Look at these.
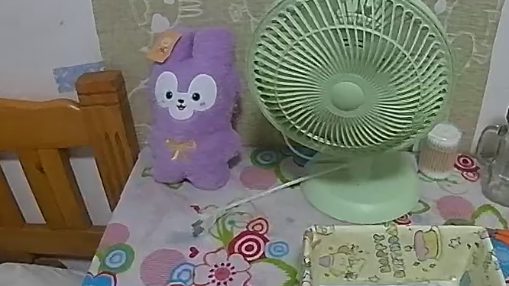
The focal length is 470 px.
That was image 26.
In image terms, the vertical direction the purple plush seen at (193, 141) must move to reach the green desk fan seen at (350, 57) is up.
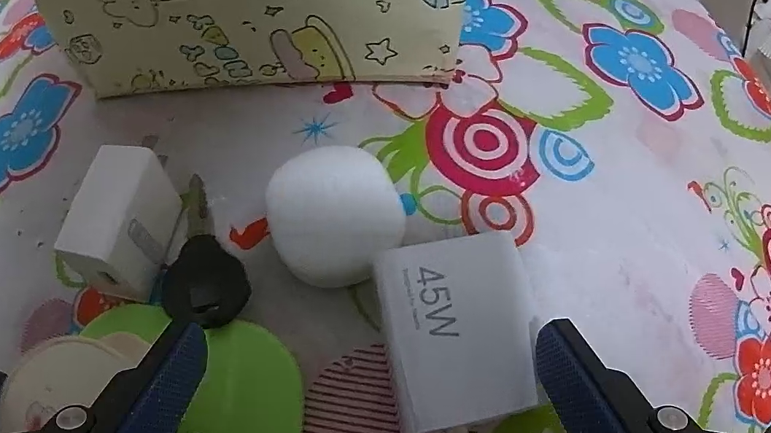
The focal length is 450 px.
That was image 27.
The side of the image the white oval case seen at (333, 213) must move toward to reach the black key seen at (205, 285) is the left.
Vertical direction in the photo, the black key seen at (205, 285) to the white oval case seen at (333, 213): up.
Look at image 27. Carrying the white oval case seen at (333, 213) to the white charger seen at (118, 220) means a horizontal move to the left in the frame.
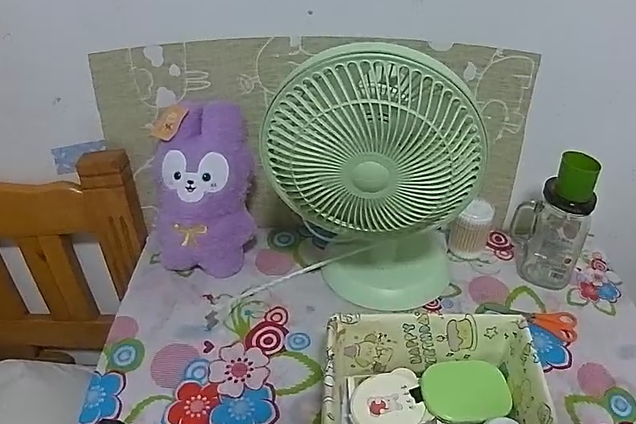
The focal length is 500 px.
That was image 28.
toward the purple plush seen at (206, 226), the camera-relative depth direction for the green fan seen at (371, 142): farther
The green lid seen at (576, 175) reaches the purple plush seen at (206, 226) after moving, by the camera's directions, 0.451 metres left, 0.057 metres down and 0.069 metres forward.
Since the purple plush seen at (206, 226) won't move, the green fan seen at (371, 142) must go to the left in the image to meet it.
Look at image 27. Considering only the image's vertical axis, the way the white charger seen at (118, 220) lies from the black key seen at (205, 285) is up.
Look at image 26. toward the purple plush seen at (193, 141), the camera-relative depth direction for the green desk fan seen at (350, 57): farther
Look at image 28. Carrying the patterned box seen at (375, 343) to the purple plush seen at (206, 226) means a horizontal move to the left in the frame.
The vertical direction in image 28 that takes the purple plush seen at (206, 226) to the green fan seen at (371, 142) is up.
